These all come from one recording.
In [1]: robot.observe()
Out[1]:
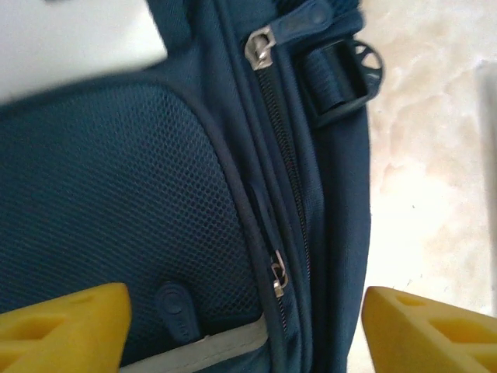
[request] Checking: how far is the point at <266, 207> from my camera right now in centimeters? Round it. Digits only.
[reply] 12
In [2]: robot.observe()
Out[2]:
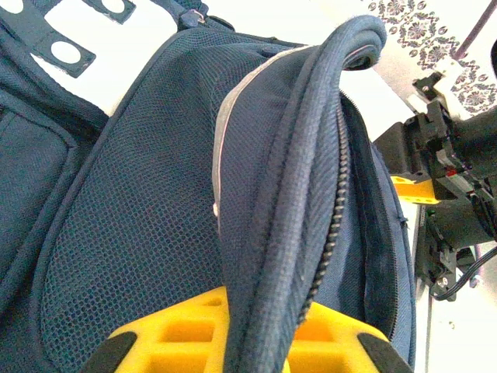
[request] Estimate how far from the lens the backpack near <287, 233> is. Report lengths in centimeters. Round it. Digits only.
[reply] 7
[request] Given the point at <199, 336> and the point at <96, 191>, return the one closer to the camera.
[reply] point at <199, 336>
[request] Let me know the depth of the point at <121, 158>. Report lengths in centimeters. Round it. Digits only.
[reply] 14
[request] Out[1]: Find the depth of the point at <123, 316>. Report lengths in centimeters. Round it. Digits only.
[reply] 9
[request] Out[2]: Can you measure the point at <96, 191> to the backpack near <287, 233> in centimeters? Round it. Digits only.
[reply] 10
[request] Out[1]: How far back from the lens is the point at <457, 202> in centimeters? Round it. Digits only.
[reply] 18
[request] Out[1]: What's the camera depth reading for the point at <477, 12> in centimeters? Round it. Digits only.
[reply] 17
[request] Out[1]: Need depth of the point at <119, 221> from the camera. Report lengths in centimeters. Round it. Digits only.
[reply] 11
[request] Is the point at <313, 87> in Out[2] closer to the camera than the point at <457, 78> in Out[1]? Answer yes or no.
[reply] yes
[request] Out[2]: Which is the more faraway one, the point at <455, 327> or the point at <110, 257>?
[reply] point at <455, 327>
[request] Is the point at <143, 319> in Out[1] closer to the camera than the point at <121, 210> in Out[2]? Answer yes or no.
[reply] yes
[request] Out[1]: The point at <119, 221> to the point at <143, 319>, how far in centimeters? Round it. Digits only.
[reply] 4
